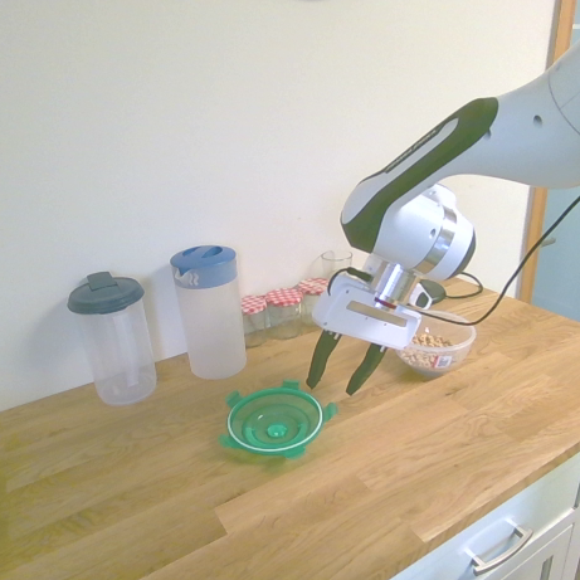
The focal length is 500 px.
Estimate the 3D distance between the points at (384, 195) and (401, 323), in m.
0.283
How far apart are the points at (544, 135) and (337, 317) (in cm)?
36.7
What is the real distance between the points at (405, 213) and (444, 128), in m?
0.121
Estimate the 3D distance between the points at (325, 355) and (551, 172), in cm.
40.4
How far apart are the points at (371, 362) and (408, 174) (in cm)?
35.8
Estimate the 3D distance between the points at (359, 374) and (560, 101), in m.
0.508
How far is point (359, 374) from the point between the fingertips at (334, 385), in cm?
4.9
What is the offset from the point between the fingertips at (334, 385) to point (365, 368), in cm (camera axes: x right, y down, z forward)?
5.3, -2.7, 1.0
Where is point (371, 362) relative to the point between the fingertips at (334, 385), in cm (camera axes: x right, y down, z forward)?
6.2, -3.6, 0.6
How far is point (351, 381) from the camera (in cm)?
83.4
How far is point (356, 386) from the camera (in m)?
0.823
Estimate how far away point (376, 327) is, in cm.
77.6
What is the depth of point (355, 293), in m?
0.726
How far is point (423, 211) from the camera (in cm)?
62.3
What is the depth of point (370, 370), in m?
0.820
